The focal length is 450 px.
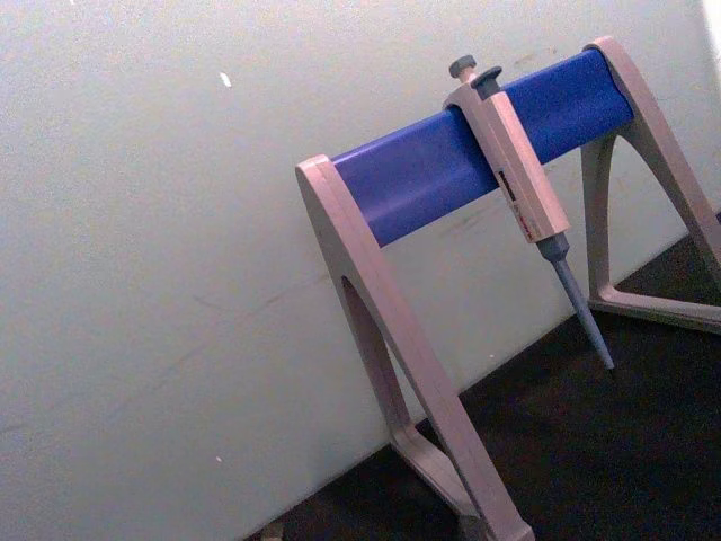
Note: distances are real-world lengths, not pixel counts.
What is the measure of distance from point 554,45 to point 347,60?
27.5cm

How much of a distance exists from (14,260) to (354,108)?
0.330 metres

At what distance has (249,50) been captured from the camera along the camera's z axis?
415mm

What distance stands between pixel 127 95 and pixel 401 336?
31.4cm

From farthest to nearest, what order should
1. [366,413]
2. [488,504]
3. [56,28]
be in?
[366,413]
[56,28]
[488,504]

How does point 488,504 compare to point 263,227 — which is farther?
point 263,227

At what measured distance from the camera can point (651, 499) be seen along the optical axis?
0.951ft

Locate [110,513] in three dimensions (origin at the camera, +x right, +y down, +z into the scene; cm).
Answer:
(-21.8, 21.6, 38.1)

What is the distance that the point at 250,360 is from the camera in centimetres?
42.6

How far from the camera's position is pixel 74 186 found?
14.51 inches

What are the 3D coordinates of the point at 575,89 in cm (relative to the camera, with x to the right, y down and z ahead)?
(16.7, -13.7, 34.6)

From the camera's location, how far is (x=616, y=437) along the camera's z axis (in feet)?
1.133

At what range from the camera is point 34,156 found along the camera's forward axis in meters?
0.359

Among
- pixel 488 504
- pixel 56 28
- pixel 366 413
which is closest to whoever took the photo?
pixel 488 504

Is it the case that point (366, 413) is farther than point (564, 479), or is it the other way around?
point (366, 413)

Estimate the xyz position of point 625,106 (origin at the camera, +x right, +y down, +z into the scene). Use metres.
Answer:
(0.210, -0.125, 0.351)

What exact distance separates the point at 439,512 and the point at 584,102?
348 millimetres

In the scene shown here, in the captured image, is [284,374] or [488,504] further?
[284,374]

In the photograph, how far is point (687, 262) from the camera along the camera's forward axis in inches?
21.53

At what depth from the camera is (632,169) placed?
58.8 centimetres

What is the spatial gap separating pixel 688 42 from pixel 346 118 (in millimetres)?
542

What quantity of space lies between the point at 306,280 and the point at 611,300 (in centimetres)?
34.3

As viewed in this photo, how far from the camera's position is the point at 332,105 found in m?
0.447
